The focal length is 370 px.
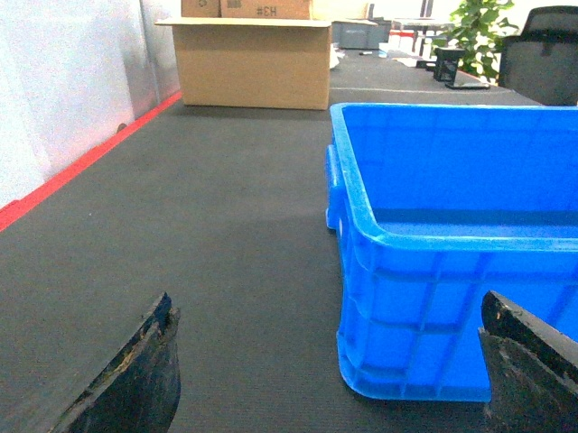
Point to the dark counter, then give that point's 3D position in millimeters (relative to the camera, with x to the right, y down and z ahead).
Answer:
(226, 225), at (-105, 1, 539)

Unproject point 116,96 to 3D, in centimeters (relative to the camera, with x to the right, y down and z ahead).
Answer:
(-45.5, -32.6, 91.6)

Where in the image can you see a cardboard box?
[253, 59]

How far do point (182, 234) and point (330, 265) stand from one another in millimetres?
215

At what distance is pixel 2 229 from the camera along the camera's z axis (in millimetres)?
530

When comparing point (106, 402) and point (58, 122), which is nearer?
point (106, 402)

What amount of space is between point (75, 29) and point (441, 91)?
121.7 cm

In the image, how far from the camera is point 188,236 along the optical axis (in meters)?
0.512

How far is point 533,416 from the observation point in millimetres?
80

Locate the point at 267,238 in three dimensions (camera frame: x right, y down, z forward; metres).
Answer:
(-0.041, 0.019, 0.509)

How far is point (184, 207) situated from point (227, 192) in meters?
0.080

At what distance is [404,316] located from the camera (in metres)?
0.252

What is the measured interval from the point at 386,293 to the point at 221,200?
1.372ft

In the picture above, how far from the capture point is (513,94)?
1.378 metres

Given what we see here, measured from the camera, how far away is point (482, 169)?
0.520 metres

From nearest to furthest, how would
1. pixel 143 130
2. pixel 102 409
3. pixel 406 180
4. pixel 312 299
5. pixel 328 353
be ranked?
pixel 102 409
pixel 328 353
pixel 312 299
pixel 406 180
pixel 143 130

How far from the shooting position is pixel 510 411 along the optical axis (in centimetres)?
8.6

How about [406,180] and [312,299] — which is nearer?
[312,299]

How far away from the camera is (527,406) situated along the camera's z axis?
0.082 metres
